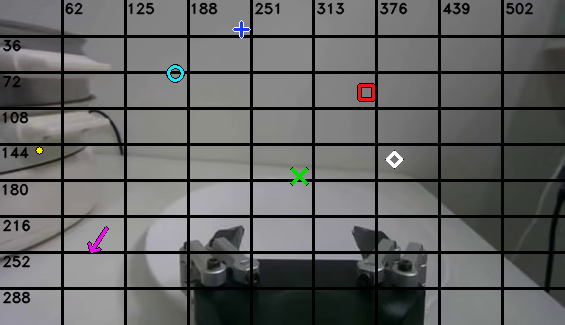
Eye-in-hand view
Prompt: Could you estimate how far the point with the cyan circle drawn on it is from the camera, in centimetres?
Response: 57.7 cm

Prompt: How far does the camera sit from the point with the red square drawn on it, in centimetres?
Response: 57.0 cm

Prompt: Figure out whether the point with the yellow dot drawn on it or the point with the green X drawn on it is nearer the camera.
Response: the point with the yellow dot drawn on it

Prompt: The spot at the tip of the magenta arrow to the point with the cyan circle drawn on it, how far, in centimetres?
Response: 38.7 cm

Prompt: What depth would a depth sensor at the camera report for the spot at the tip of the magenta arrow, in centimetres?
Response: 30.1 cm

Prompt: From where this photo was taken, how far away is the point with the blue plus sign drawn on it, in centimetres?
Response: 54.7 cm

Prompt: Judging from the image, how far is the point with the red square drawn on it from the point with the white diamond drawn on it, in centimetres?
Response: 15.2 cm

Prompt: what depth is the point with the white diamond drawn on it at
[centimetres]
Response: 61.1 cm

